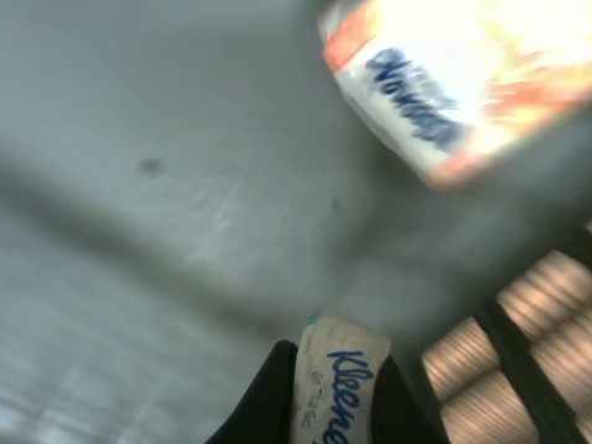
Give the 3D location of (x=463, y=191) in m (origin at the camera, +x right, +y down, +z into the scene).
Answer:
(0.058, -0.011, 0.135)

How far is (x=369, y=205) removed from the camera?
5.56 inches

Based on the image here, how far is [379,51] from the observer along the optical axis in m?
0.10

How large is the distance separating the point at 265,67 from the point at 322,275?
78mm

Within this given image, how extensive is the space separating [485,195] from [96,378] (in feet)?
0.62

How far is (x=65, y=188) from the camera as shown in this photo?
15.0 cm

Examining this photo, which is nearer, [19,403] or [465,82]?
[465,82]

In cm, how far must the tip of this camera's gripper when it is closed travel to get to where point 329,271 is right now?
6.3

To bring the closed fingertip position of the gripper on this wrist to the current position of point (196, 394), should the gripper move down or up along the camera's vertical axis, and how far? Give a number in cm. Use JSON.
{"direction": "down", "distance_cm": 4.8}

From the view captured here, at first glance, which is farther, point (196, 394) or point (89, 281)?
point (196, 394)

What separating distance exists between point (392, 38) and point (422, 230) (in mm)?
72

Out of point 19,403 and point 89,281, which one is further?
point 19,403

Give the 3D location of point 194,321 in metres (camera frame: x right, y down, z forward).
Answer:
(-0.043, 0.042, 0.173)

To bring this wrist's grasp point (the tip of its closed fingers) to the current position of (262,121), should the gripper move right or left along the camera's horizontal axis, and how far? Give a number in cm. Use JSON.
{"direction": "left", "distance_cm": 1.8}

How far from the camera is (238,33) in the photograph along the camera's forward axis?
12.0 cm

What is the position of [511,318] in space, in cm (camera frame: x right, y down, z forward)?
(7.1, 3.2, 12.6)

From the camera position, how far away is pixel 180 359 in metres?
0.18

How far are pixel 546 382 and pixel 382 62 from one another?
0.10 metres

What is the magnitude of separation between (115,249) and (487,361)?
14.1 cm

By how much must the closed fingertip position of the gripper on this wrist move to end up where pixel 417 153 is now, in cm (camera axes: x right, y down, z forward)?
(2.6, -5.3, 1.1)

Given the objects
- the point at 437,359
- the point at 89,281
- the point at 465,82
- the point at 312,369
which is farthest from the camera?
the point at 89,281

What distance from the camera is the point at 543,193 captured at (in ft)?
0.43

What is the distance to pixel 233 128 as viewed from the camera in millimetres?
134

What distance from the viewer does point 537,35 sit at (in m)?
0.09

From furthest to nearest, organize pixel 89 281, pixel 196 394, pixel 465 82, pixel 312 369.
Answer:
pixel 196 394
pixel 89 281
pixel 465 82
pixel 312 369

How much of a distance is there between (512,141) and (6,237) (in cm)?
18.0

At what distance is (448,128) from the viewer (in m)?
0.10
